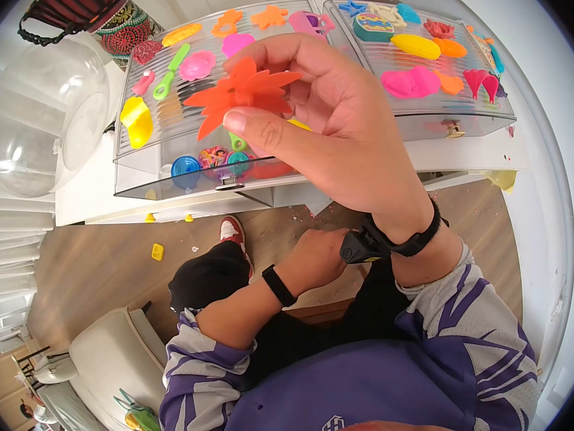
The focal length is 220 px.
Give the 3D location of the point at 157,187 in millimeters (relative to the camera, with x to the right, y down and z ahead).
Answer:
(-231, -52, 346)

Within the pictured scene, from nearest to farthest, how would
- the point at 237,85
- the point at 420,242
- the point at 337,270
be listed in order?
the point at 237,85 < the point at 420,242 < the point at 337,270

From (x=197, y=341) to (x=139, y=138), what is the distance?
1.049 feet

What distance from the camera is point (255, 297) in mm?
335

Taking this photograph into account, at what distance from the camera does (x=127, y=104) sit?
22.1 centimetres

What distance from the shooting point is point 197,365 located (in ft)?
0.887

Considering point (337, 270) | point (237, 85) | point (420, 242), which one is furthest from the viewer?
point (337, 270)

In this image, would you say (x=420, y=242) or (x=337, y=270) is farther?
(x=337, y=270)

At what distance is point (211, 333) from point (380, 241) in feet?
0.982

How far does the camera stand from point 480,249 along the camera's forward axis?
1.015 metres

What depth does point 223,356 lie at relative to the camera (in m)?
0.301

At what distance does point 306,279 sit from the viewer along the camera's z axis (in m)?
0.345

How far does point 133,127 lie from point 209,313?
1.053 feet

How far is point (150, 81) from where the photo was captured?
228 millimetres

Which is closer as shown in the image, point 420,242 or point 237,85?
point 237,85

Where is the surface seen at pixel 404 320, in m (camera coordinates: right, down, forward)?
(0.186, 0.163, 0.282)

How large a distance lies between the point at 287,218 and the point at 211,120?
895 millimetres

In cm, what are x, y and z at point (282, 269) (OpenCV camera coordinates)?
(-0.6, 8.6, 34.8)

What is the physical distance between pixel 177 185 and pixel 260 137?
0.273 metres

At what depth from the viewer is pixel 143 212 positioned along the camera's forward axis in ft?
1.698

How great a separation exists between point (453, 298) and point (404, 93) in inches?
10.46

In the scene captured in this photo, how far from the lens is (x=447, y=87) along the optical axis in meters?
0.208
